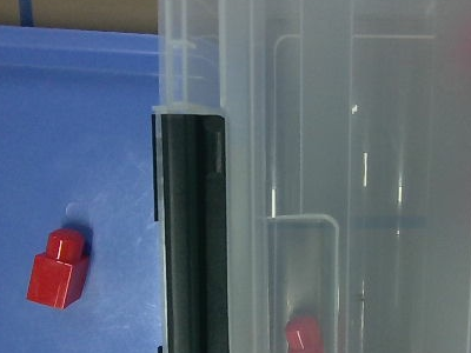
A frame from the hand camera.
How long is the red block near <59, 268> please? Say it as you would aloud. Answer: six centimetres
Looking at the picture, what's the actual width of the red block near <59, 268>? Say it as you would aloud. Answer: four centimetres
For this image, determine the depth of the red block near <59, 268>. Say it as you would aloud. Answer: forty-two centimetres
